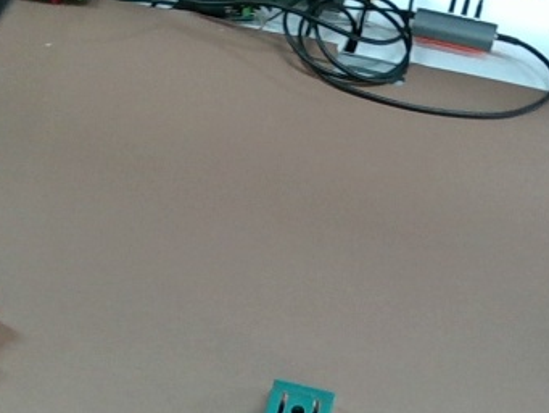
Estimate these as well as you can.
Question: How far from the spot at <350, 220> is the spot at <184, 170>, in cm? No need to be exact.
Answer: Roughly 16 centimeters in a straight line.

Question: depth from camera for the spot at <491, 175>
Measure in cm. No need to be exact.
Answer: It's about 59 centimeters away.

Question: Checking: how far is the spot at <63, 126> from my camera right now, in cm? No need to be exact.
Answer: About 62 centimeters.

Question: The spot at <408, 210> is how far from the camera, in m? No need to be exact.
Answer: Its depth is about 0.56 meters.

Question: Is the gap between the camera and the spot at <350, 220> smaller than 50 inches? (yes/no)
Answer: Yes

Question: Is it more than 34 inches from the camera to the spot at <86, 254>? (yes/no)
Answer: No

